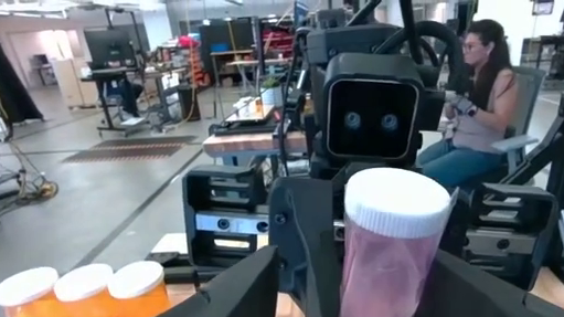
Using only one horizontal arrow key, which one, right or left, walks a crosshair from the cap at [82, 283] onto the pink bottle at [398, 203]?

right

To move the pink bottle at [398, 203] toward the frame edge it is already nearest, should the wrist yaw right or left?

left

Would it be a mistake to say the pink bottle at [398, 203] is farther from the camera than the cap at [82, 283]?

yes

